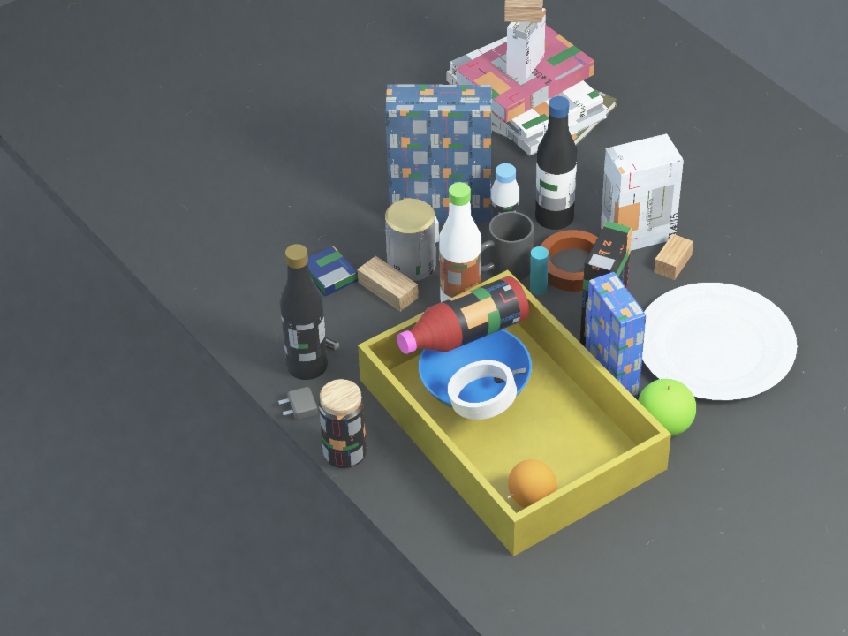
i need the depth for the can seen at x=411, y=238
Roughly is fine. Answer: 9 feet
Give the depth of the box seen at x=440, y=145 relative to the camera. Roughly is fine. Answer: 10 feet
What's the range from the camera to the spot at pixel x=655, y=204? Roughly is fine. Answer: 10 feet
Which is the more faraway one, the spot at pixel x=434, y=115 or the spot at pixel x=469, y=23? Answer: the spot at pixel x=469, y=23
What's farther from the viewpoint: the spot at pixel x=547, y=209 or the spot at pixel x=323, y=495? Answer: the spot at pixel x=323, y=495
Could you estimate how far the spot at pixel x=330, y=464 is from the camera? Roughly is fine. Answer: 9 feet
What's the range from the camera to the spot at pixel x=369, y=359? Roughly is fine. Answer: 9 feet
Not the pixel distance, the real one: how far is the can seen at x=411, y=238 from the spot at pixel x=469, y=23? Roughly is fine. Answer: 2 feet
